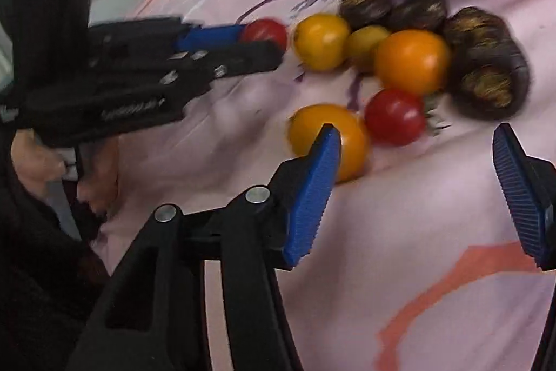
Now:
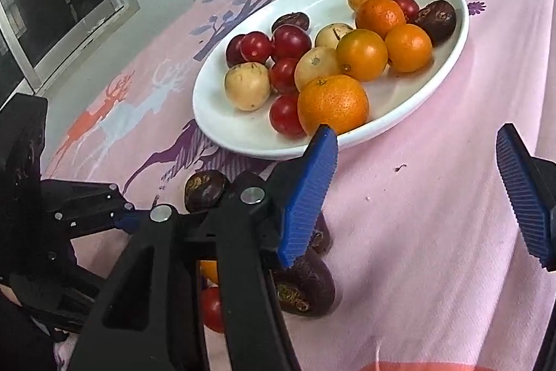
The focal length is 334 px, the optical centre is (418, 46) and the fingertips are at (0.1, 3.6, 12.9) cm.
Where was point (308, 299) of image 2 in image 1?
[514, 90]
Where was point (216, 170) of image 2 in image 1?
out of view
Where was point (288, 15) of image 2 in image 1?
out of view
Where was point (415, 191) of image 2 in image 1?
out of view
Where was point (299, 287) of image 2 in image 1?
[510, 75]
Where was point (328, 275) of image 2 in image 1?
[532, 71]
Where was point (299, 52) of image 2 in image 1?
out of view
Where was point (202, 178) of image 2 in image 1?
out of view
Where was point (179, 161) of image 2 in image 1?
out of view
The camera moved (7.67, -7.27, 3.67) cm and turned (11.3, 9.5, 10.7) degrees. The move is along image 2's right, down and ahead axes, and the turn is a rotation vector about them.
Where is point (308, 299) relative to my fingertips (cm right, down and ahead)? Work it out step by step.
Match in image 1: (514, 90)
Lens distortion: too large to triangulate
Estimated depth ≈ 11.7 cm
Right of the camera ≈ -5.2 cm
Down from the camera ≈ 11.9 cm
From the fingertips = (right, down, depth) - fingertips = (-5.2, 11.9, 11.7) - (0.1, 3.6, 12.9) = (-5.3, 8.3, -1.2) cm
Between the fingers? no
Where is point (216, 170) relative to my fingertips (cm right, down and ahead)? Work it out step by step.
Match in image 1: out of view, so can't triangulate
Estimated depth ≈ 19.5 cm
Right of the camera ≈ -14.4 cm
Down from the camera ≈ 8.9 cm
From the fingertips = (right, down, depth) - fingertips = (-14.4, 8.9, 19.5) - (0.1, 3.6, 12.9) = (-14.5, 5.3, 6.6) cm
Between the fingers? no
